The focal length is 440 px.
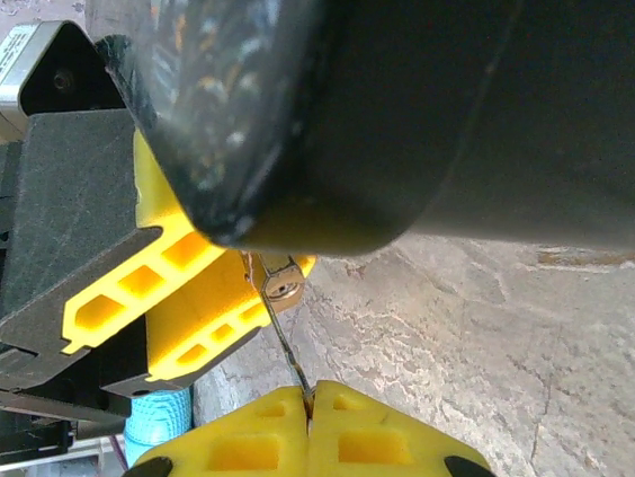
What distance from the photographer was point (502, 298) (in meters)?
0.108

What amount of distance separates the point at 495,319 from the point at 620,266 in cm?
3.1

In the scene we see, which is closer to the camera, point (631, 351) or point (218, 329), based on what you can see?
point (631, 351)

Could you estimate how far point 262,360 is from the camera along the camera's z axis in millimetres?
218

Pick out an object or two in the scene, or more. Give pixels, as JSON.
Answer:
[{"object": "key", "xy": [285, 343]}]

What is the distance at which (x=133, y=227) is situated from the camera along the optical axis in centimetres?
8.8

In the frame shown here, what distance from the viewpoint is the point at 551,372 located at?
0.319ft

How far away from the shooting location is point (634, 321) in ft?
0.277

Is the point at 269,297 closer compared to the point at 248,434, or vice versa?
the point at 248,434

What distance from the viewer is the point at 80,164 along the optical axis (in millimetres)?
100

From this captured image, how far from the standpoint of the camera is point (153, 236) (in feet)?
0.297

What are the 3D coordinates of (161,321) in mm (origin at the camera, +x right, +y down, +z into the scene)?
(-48, 26, 134)

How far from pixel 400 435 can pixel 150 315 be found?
0.306 ft

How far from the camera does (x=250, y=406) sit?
8.0cm

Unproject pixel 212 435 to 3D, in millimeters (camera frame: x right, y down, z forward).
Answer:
(-17, 32, 70)

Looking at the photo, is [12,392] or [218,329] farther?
[218,329]

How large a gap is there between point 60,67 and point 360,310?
135mm
